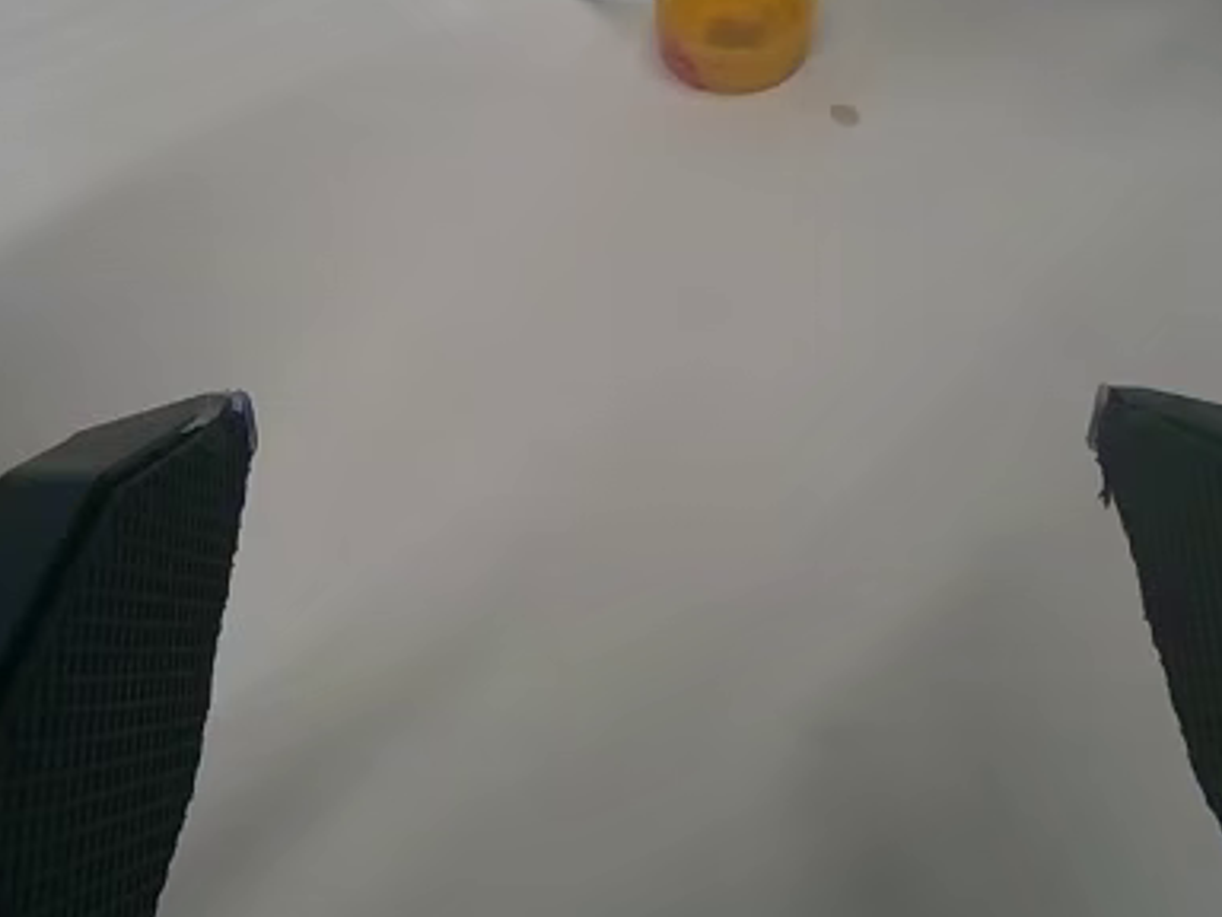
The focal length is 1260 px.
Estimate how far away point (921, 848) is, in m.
0.121
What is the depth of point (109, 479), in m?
0.077
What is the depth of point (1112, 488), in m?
0.100
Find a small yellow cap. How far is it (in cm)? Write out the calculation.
Position in the image: (736, 4)
Edges: (657, 19), (813, 19)
Size in pixels = 813 - 657 = 156 px
True size: about 2.8 cm
Distance = focal length * true size / size in pixels = 1260 * 2.8 / 156 = 22.6 cm
